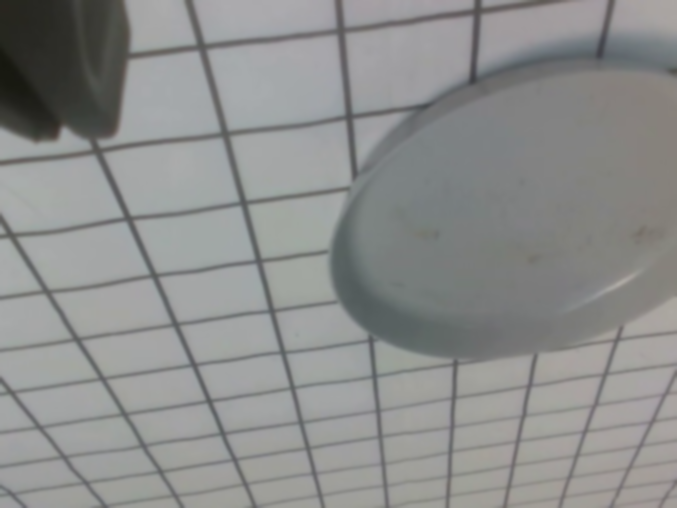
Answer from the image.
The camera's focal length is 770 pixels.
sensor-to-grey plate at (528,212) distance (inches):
14.1
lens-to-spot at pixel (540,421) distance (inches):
21.3
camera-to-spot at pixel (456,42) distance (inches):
10.9
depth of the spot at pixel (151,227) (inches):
13.3
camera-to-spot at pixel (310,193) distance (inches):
13.1
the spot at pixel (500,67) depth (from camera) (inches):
11.4
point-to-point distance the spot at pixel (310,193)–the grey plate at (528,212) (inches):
4.1
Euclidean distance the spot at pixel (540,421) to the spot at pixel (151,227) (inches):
12.9
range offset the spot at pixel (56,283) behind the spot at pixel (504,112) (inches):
2.2
